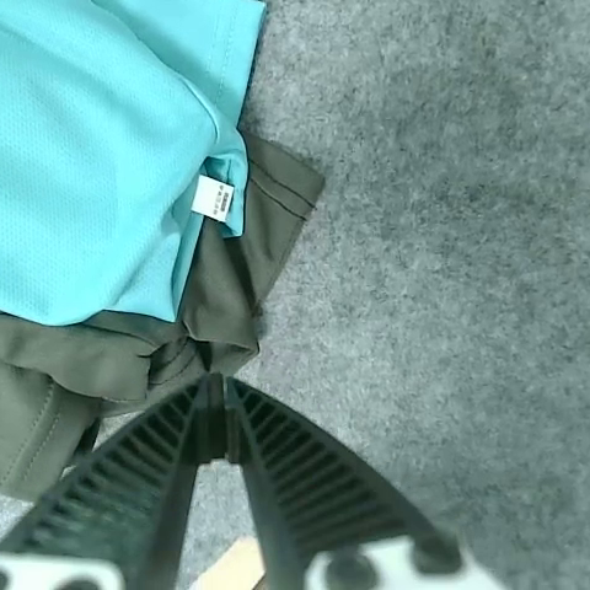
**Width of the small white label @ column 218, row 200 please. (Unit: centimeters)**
1.3 cm

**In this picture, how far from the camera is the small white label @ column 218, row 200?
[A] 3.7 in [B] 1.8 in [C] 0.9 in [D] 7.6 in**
D

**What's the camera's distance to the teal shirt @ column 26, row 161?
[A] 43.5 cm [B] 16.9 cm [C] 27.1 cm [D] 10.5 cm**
B

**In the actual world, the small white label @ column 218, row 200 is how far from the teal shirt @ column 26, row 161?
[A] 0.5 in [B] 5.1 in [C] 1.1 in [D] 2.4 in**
D

